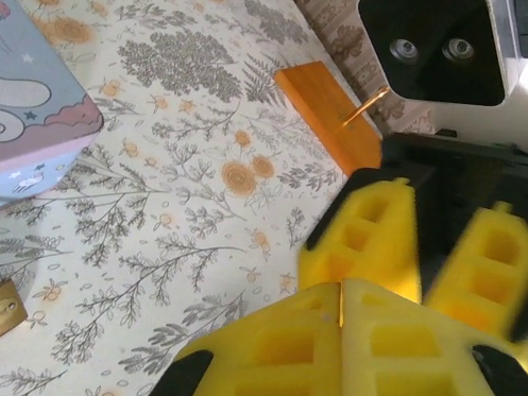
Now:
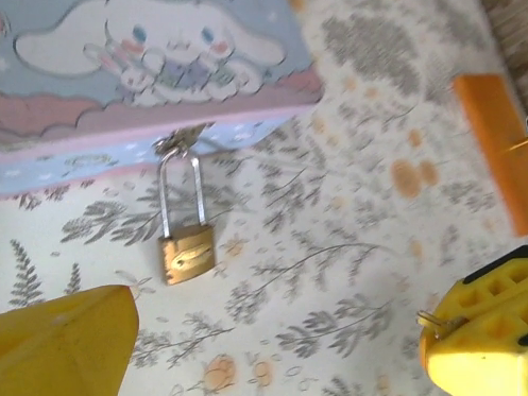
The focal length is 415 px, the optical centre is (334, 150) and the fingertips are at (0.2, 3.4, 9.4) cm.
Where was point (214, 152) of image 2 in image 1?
[4, 205]
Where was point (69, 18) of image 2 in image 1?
out of view
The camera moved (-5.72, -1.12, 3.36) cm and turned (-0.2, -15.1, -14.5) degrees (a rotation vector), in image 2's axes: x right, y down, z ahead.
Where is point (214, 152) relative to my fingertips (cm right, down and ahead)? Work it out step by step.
Match in image 1: (4, 205)
Lens distortion: small
Without the rotation = (4, 205) rotated by (0.2, 15.1, 14.5) degrees = (151, 136)
Parallax in x = 151 - 214 = -63 px
Pixels from centre = 151 - 334 = -183 px
Depth = (focal length * move right - pixels from centre * move ahead) / parallax = (415 * (-5.72) - (-183) * 3.36) / (-63) = (-2373.8 - (-614.88)) / (-63) = -1758.92 / (-63) = 27.9 cm
Right of the camera = (x - centre x) * depth / focal length = (214 - 334) * 27.9 / 415 = -8.1 cm
Down from the camera = (y - centre y) * depth / focal length = (152 - 150) * 27.9 / 415 = 0.1 cm
From the fingertips = (right, down, depth) - fingertips = (-8.1, 0.1, 27.9) - (0.2, 3.4, 9.4) = (-8.3, -3.3, 18.5) cm
Between the fingers? no
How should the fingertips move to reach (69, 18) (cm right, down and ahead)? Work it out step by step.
Match in image 1: out of view, so can't triangulate
Estimated depth ~ 16.9 cm
Right of the camera = (x - centre x) * depth / focal length = (69 - 334) * 16.9 / 415 = -10.8 cm
Down from the camera = (y - centre y) * depth / focal length = (18 - 150) * 16.9 / 415 = -5.4 cm
From the fingertips = (right, down, depth) - fingertips = (-10.8, -5.4, 16.9) - (0.2, 3.4, 9.4) = (-11.0, -8.8, 7.5) cm
Between the fingers? no
